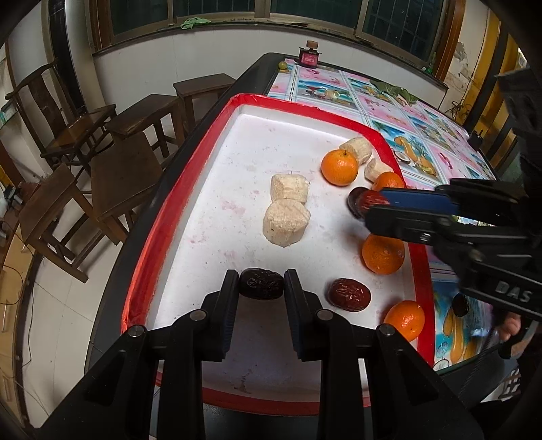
I want to know how far the orange at [405, 320] is from the dark wrinkled date at [262, 283]. Answer in a sentence.
Answer: distance from the orange at [405, 320] to the dark wrinkled date at [262, 283] is roughly 104 mm
I'm trying to tell which is farther from the camera, the dark wrinkled date at [262, 283] or the spot at [349, 326]. Answer in a sentence.
Answer: Between the dark wrinkled date at [262, 283] and the spot at [349, 326], the more distant from the lens is the dark wrinkled date at [262, 283].
Pick the farther one: the spot at [134, 330] or the orange at [405, 320]. Answer in a sentence.
Answer: Between the spot at [134, 330] and the orange at [405, 320], the greater distance from the camera belongs to the orange at [405, 320].
Out of the spot at [240, 323] and the spot at [295, 219], which is closer in? Answer in a sentence.
Answer: Between the spot at [240, 323] and the spot at [295, 219], the one closer to the camera is the spot at [240, 323].
Report the depth value at the spot at [255, 381]. Answer in a sentence.
Answer: The z-distance from the camera to the spot at [255, 381] is 103 mm.
Along the viewing direction, how far away is the spot at [284, 395]? Answer in a sentence.
Answer: From the lens, the spot at [284, 395] is about 98 mm away.
I'd like the distance from the camera to the spot at [268, 344]. Answer in a sentence.
Answer: Seen from the camera, the spot at [268, 344] lies at a depth of 117 mm.
How much distance lies between the spot at [134, 330] and the spot at [284, 395], point to point? Answer in a sentence.
Answer: The estimated distance from the spot at [284, 395] to the spot at [134, 330] is 100 mm.
